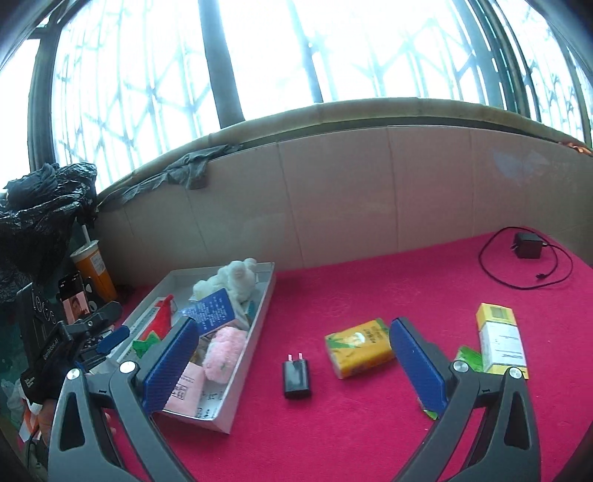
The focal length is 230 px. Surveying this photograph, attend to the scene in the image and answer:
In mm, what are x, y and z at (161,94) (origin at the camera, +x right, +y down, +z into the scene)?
(-418, -497, 502)

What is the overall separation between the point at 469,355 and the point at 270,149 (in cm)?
42.8

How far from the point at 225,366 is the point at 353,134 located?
1.302 feet

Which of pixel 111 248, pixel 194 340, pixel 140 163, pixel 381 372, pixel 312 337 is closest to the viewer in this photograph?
pixel 194 340

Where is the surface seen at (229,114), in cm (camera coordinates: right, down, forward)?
(-15.2, -32.5, 45.2)

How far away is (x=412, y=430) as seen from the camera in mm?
144

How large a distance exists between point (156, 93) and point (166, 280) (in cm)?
59.1

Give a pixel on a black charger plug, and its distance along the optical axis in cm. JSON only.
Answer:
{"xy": [297, 378], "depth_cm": 21.8}

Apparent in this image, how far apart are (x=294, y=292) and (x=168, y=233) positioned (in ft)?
1.00

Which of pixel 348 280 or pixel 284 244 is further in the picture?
pixel 284 244

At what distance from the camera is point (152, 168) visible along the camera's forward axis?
0.41 metres

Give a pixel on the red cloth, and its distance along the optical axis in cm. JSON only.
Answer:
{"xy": [371, 426], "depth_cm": 16.3}

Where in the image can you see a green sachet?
(469, 358)

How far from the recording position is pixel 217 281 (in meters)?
0.34

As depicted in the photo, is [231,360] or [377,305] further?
[377,305]

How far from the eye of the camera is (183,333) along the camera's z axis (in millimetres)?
89

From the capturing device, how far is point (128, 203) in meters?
0.43

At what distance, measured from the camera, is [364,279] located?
385 mm

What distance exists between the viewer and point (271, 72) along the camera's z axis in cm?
47.5

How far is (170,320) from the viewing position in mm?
295
